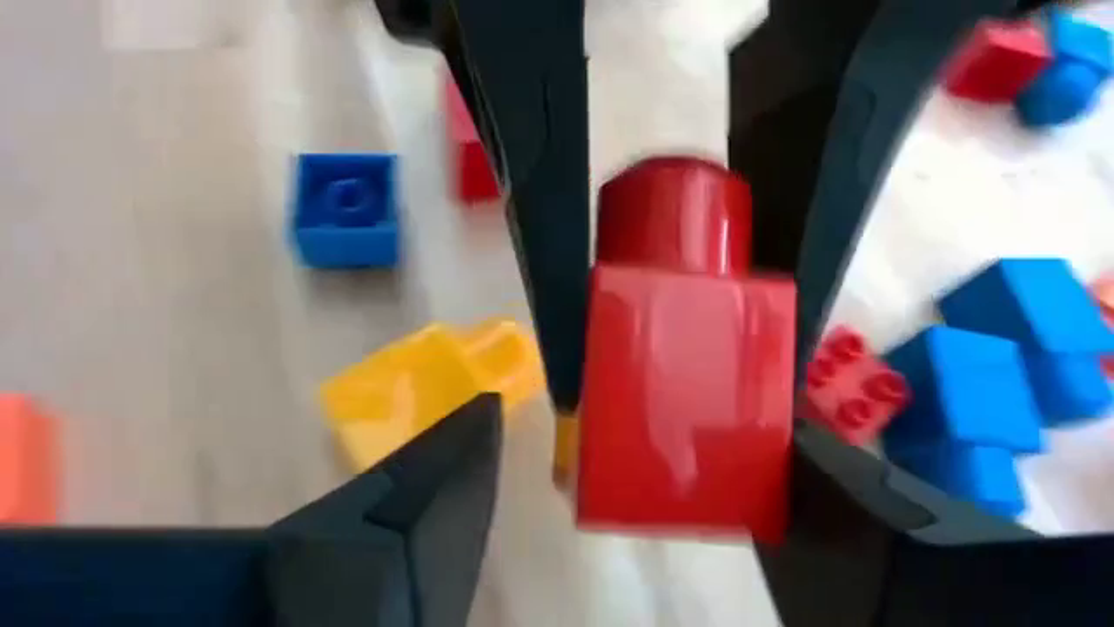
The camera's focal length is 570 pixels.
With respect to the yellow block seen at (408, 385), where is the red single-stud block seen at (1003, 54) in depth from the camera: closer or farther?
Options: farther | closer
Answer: farther
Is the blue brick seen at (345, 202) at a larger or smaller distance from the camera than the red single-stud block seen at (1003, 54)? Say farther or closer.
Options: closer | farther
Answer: closer
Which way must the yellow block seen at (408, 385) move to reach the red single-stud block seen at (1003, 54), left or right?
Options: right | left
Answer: right
